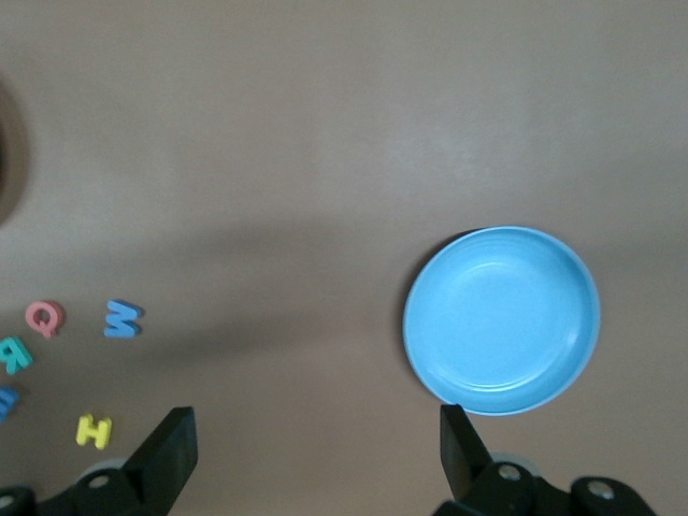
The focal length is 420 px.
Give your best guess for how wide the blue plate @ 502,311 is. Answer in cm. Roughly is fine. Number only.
20
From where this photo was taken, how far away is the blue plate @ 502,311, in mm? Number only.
436
